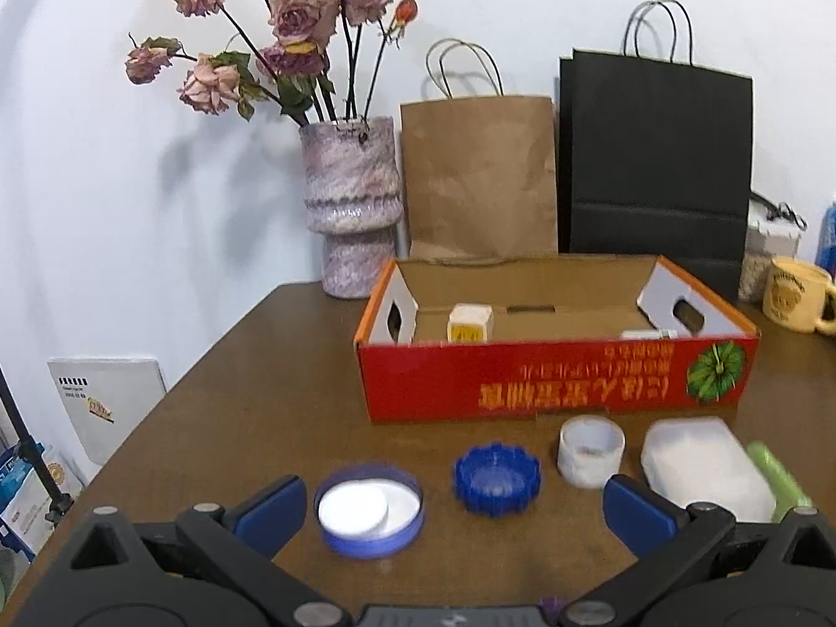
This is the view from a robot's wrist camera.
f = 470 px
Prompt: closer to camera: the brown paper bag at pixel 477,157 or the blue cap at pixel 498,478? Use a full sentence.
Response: In the comparison between the brown paper bag at pixel 477,157 and the blue cap at pixel 498,478, the closer to the camera is the blue cap.

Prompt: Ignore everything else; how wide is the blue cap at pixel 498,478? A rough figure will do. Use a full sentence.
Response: From the image, the width of the blue cap at pixel 498,478 is estimated at 2 inches.

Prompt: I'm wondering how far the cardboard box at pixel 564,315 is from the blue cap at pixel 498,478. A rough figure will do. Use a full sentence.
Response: The Euclidean distance from the blue cap at pixel 498,478 to the cardboard box at pixel 564,315 measures 13 inches.

